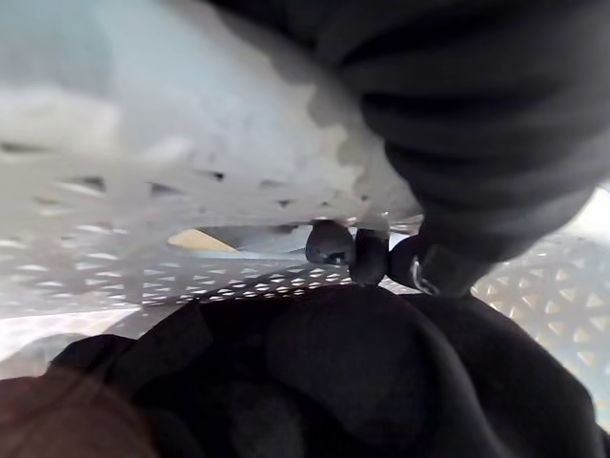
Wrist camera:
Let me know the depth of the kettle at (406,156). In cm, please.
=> I don't see a kettle.
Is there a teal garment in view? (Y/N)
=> N
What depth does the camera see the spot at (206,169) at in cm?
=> The camera is separated from the spot at (206,169) by 6.2 cm.
